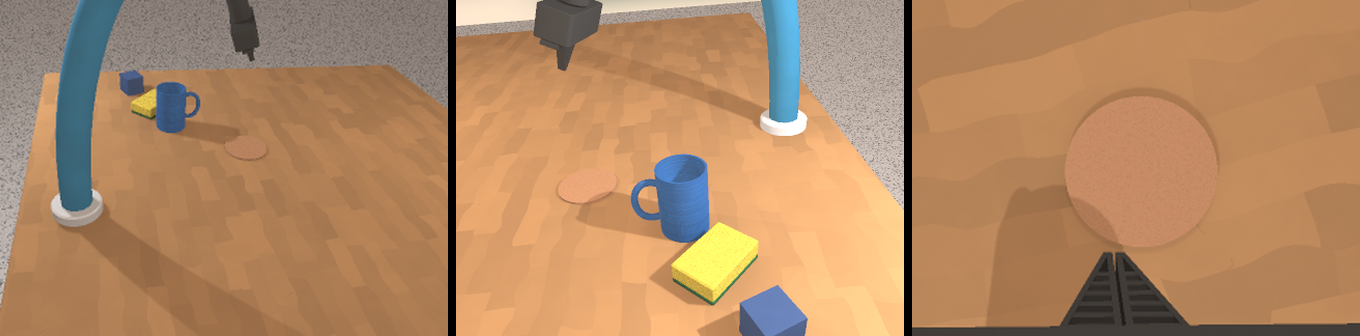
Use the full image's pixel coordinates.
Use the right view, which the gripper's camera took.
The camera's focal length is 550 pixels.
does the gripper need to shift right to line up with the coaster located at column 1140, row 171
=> Yes
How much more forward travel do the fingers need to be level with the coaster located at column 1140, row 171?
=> It's 7.7 in.
